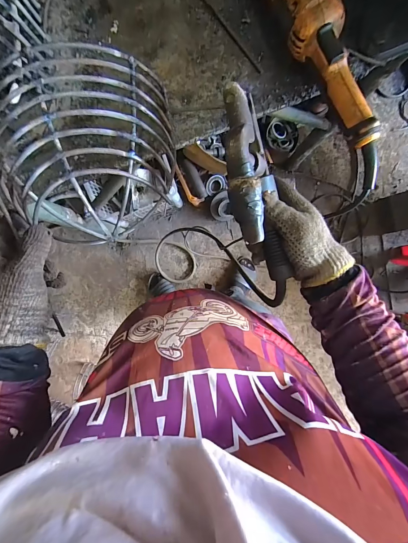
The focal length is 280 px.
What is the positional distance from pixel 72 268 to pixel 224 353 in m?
1.196

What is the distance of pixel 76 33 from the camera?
381 mm

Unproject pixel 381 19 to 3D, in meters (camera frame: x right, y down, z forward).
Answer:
(0.214, -0.304, 0.339)

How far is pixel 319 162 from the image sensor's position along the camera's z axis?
4.070 ft

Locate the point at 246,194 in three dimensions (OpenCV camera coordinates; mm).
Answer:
(44, -80, 291)

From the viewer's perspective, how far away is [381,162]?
1240 mm

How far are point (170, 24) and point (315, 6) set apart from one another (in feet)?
0.628

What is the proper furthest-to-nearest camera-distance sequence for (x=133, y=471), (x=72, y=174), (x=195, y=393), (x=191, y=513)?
(x=72, y=174) > (x=195, y=393) > (x=133, y=471) > (x=191, y=513)

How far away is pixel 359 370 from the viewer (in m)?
0.318

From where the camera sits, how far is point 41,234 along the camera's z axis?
32.4cm

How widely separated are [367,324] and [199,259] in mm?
985

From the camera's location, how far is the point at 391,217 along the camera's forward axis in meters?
1.182

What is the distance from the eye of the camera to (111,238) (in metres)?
0.355

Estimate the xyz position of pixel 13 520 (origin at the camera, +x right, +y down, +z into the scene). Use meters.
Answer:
(-0.109, 0.142, 0.160)

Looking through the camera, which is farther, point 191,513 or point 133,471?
point 133,471

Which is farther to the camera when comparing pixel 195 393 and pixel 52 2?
pixel 52 2

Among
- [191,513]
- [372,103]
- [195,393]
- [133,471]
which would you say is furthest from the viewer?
[372,103]

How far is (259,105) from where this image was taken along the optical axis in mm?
378

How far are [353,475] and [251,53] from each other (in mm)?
462

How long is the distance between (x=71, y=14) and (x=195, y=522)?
55.6cm

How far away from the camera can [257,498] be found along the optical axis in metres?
0.153

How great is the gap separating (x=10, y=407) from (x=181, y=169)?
0.988 m
